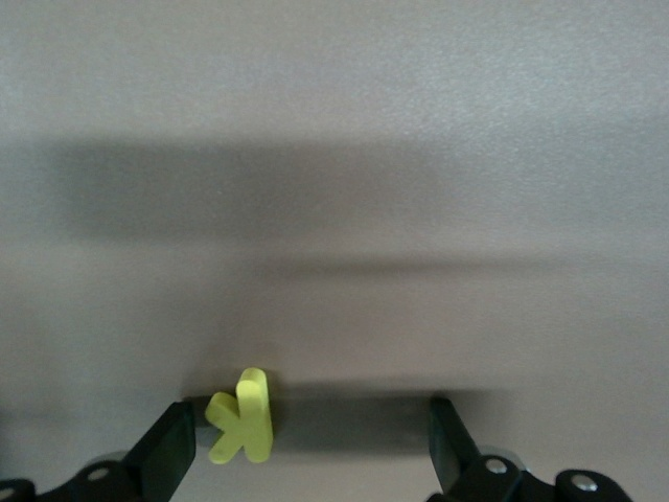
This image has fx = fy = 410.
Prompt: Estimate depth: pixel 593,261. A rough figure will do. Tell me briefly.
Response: The scene depth at pixel 593,261 is 127 millimeters.

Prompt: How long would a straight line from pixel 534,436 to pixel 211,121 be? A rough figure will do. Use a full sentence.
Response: The vector from pixel 534,436 to pixel 211,121 has a length of 153 millimeters.

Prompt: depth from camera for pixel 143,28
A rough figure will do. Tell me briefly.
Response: The camera sees pixel 143,28 at a depth of 114 millimeters.

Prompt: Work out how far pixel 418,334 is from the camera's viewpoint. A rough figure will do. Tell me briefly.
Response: The depth of pixel 418,334 is 136 millimeters.

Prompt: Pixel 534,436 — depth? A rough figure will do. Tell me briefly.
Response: From the lens, pixel 534,436 is about 145 millimeters away.

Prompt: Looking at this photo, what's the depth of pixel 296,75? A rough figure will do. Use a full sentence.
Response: From the viewpoint of this photo, pixel 296,75 is 116 millimeters away.

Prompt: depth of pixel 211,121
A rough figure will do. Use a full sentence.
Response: From the viewpoint of this photo, pixel 211,121 is 120 millimeters away.

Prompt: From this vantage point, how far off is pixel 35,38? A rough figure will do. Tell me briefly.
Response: Pixel 35,38 has a depth from the camera of 115 millimeters.

